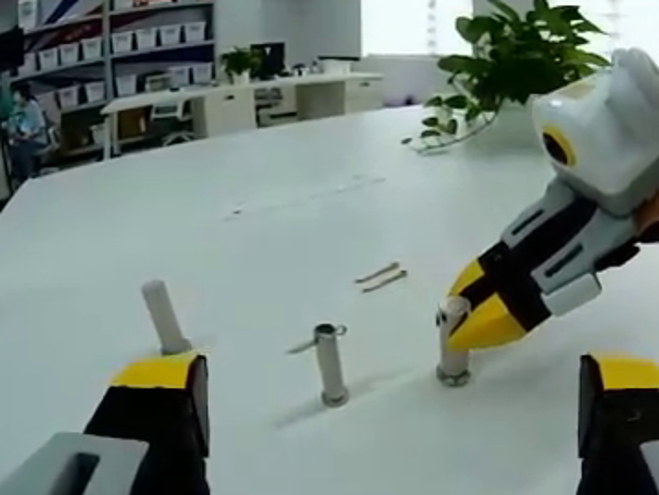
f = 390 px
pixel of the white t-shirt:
not found
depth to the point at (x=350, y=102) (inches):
131.9
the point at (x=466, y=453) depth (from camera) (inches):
8.0
